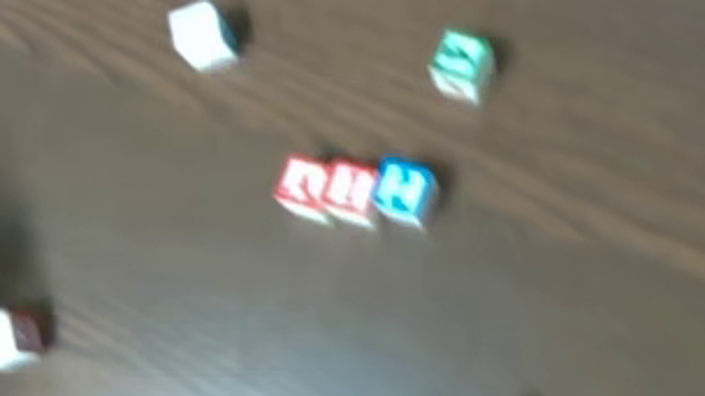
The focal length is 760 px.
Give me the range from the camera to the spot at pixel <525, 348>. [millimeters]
440

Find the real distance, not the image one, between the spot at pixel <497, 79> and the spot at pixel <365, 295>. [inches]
6.5

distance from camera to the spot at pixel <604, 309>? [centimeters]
43.4

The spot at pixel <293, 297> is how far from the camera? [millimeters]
489

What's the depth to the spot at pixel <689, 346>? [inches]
16.3

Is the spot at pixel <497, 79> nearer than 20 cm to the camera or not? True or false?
false

